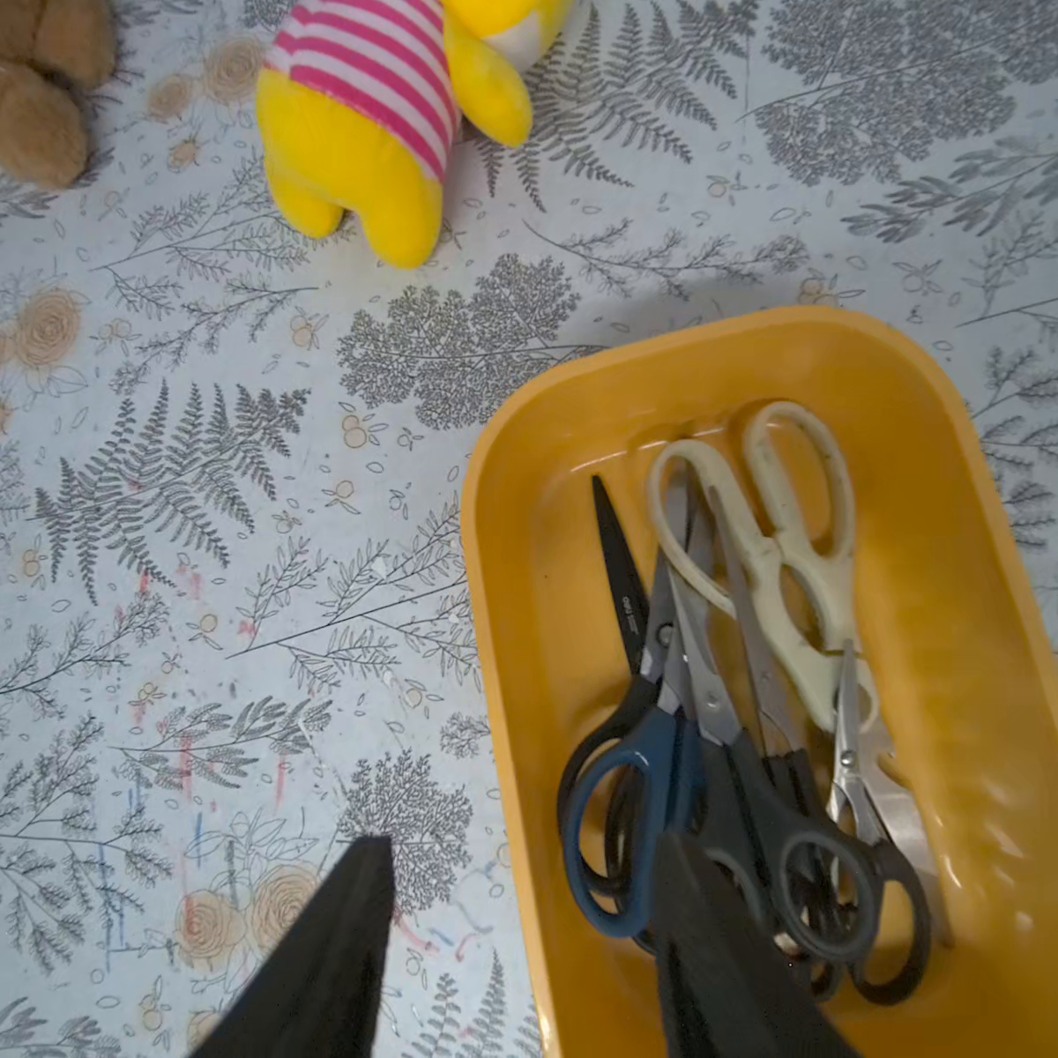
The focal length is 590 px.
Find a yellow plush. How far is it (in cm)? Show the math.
Position in the image: (373, 75)
Edge pixels: (266, 62), (520, 145)
Size in the image = √((520 - 266)² + (145 - 62)²) = 267 px
Actual size ≈ 10.4 cm
Distance = focal length × actual size / size in the image = 590 × 10.4 / 267 = 23.0 cm
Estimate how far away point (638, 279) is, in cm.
27.5
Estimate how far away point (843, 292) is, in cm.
26.0
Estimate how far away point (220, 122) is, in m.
0.328
